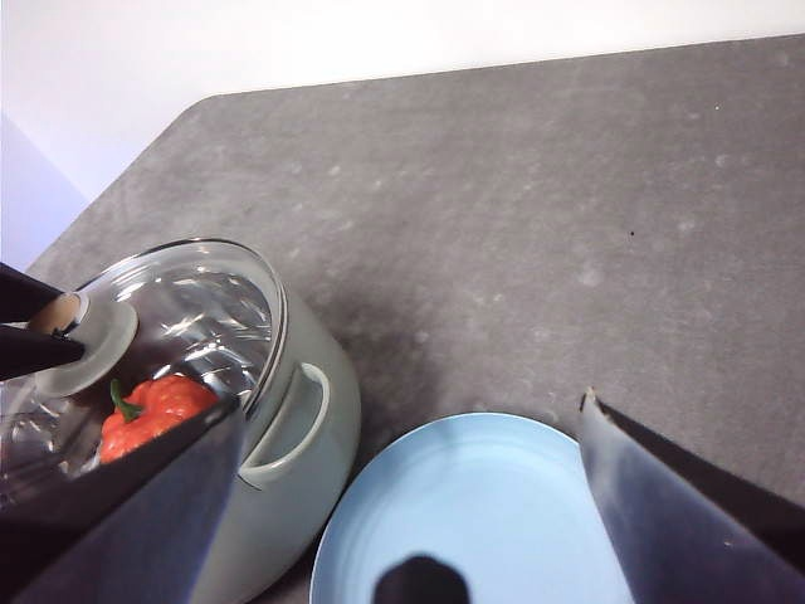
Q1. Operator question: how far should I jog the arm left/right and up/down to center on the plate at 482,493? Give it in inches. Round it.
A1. Relative to where the gripper currently aims, the plate at 482,493 lies 2 inches right and 7 inches down.

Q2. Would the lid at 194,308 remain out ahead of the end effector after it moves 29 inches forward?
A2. nope

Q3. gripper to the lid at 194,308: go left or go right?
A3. Horizontally, the lid at 194,308 is offset from the gripper to the left.

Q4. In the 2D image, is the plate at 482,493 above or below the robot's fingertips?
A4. In the 2D image, the plate at 482,493 is below the robot's fingertips.

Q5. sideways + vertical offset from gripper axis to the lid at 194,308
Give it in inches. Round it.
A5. To line the gripper up with the lid at 194,308 in its own frame, it should move 7 inches left and 4 inches down.

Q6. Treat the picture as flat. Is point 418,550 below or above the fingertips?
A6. Point 418,550 appears below the fingertips in the picture.

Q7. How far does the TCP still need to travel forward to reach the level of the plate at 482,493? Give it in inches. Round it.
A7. The forward distance from the fingertips along the approach axis to the plate at 482,493 is 7 inches.

